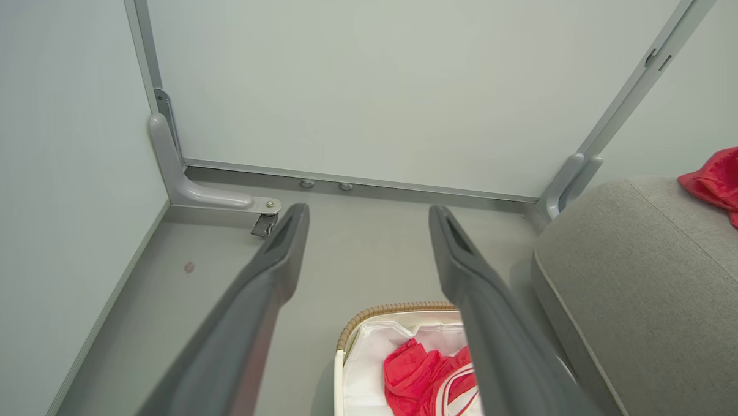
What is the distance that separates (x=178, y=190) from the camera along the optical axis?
0.542m

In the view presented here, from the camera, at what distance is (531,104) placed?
0.656 meters

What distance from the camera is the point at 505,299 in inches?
2.76

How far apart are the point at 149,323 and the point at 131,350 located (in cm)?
4.6

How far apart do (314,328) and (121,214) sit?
352 mm

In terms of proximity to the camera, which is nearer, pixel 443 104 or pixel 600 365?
pixel 600 365

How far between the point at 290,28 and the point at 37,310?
0.516 metres

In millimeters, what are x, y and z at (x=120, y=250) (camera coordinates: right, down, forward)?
(-364, 63, 417)

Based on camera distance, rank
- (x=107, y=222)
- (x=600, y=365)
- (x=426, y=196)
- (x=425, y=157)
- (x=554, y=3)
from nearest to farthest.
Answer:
(x=107, y=222)
(x=600, y=365)
(x=554, y=3)
(x=425, y=157)
(x=426, y=196)

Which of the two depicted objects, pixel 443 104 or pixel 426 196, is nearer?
pixel 443 104

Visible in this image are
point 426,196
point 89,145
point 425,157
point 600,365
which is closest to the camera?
point 89,145

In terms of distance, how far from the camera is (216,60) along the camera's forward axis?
520 mm

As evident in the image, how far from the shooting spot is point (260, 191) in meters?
0.748

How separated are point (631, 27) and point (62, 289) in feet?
3.308

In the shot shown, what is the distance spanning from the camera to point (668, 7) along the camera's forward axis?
54.1 cm

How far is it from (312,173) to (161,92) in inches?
13.55

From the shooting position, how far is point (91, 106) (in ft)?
1.057

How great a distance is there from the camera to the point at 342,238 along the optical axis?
2.282ft

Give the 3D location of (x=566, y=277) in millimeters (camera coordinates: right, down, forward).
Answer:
(352, 124, 536)

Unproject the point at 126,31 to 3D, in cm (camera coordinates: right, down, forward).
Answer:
(-32.1, -23.4, 36.3)

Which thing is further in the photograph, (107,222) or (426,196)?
(426,196)

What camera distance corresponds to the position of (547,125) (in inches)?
27.49

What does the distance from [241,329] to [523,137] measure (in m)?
0.788
